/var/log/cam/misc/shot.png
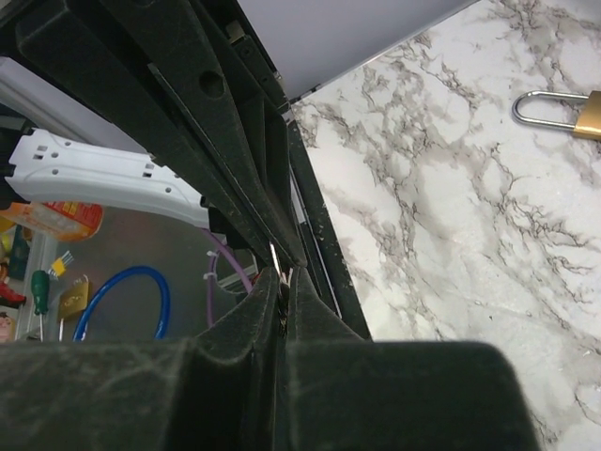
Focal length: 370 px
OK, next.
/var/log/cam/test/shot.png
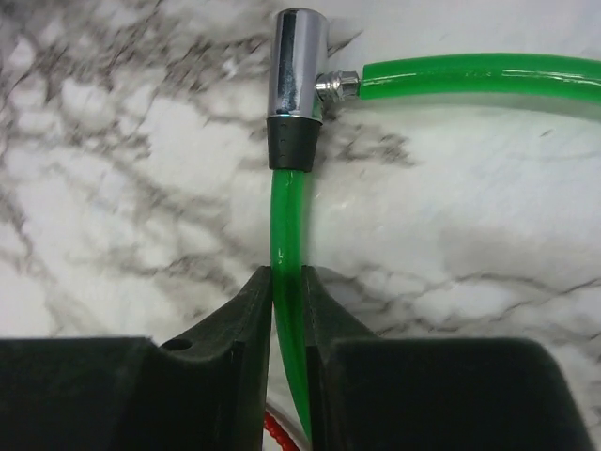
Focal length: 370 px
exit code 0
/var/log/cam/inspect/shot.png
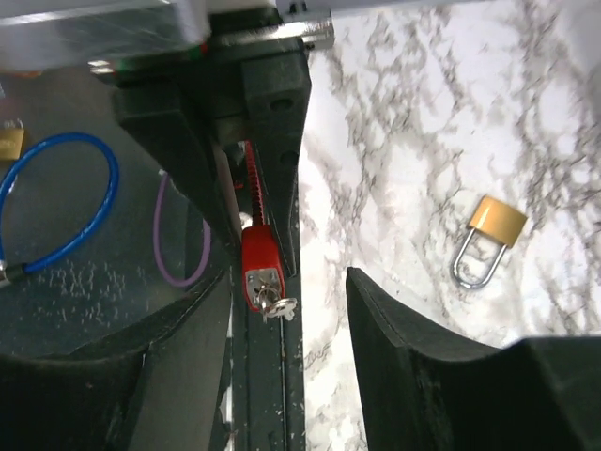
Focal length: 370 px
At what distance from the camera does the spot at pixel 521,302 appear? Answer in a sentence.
The camera is 0.429 metres from the spot at pixel 521,302.
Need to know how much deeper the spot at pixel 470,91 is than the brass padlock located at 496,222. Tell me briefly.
Estimated 0.069 metres.
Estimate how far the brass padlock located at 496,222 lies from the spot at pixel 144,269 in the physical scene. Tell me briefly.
About 0.454 metres, straight-line.
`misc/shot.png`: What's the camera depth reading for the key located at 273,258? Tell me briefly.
Maybe 0.152 metres.
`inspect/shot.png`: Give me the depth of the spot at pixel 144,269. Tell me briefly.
Estimated at 0.495 metres.
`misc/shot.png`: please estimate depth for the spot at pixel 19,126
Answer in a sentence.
I'd say 0.363 metres.
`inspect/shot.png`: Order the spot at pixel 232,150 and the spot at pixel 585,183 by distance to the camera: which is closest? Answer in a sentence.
I'd say the spot at pixel 232,150.
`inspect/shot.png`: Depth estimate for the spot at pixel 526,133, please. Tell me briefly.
0.484 metres from the camera.
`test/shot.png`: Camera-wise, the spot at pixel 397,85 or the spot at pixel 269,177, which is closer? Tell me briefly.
the spot at pixel 397,85
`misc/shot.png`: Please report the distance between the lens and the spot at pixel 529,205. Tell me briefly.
Around 0.387 metres.
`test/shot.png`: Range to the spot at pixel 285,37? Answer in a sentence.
It's about 0.135 metres away.
